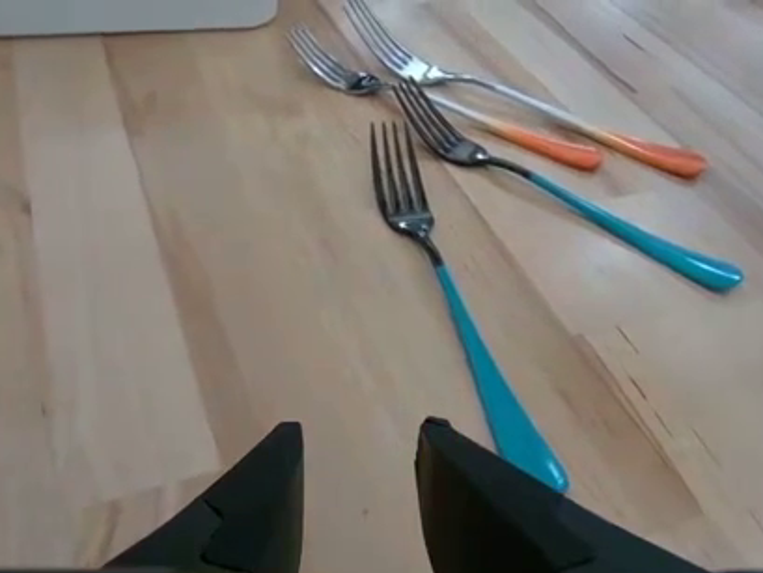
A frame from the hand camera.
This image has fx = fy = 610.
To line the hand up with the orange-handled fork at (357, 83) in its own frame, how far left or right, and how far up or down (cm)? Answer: 1.4 cm right and 7.1 cm up
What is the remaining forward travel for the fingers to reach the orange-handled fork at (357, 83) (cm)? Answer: 25.5 cm
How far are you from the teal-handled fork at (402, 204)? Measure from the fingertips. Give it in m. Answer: 0.178 m
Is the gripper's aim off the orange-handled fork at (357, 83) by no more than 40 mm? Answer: no
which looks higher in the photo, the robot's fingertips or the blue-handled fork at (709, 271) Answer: the blue-handled fork at (709, 271)
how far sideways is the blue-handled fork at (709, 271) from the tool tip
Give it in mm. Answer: 156 mm right
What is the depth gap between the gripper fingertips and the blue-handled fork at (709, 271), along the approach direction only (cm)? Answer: 14.9 cm
